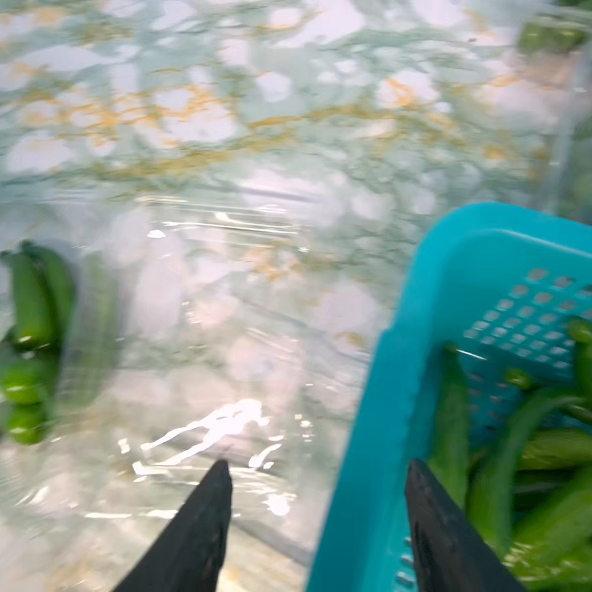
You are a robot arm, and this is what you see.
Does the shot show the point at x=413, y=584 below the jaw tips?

Yes.

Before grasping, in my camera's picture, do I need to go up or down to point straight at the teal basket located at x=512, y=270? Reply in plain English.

That's a move up.

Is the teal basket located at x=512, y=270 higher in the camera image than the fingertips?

Yes.

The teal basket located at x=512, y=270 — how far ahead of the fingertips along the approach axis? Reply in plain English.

That'd be 73mm.

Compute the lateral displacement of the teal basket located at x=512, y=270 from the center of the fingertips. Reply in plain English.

About 89mm right.

